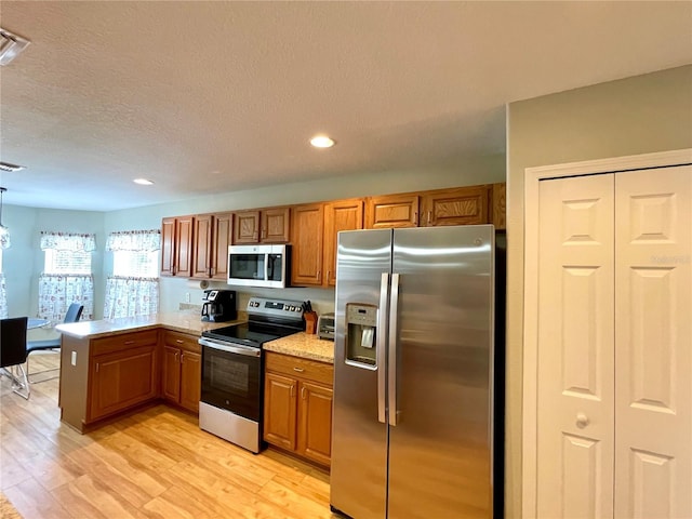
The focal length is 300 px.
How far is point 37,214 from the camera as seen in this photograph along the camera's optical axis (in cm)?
489

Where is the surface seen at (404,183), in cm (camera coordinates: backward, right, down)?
(-261, 51, -67)

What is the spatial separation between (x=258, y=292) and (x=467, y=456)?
8.52ft

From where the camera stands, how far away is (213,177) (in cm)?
296

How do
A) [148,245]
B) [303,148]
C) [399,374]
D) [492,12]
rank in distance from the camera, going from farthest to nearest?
[148,245] > [303,148] > [399,374] > [492,12]

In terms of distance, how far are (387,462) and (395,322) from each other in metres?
0.81

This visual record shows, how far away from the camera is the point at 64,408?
9.36ft

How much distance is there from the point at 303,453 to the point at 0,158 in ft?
11.2

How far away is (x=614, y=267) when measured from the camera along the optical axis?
1297 mm

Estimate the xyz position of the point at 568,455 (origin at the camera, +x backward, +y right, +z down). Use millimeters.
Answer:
(-1362, 1013, 894)

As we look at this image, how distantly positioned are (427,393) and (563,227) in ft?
3.50

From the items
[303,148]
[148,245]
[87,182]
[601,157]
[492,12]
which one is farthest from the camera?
[148,245]

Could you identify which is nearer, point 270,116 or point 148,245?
point 270,116

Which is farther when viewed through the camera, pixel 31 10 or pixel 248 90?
pixel 248 90

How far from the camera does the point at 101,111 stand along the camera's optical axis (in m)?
1.67

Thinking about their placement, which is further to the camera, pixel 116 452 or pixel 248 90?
pixel 116 452

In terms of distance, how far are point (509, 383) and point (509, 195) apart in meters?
0.94

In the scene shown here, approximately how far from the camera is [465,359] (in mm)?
1548

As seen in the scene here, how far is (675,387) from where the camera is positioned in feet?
3.94

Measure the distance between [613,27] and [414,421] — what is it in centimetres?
188

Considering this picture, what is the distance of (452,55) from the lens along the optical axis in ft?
3.86

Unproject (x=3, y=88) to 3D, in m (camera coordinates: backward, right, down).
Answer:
(-1.44, -1.65, -0.83)

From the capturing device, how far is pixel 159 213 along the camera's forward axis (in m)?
4.43
